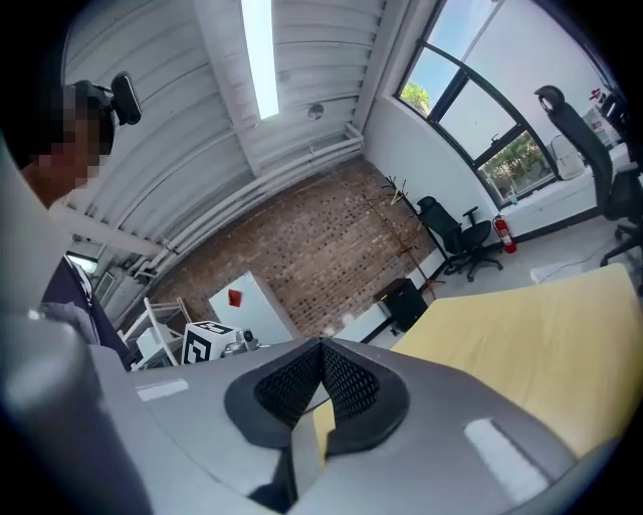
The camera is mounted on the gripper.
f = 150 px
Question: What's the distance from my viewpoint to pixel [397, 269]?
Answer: 84.3 in

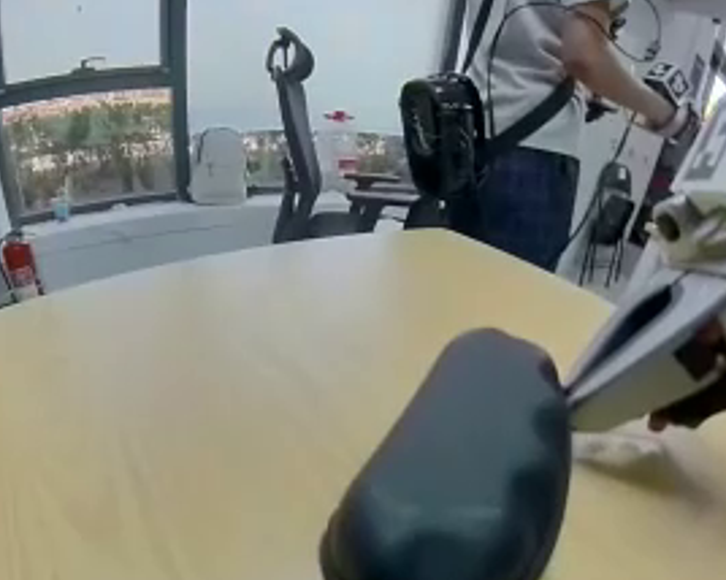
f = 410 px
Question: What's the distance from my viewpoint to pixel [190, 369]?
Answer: 9.6 in

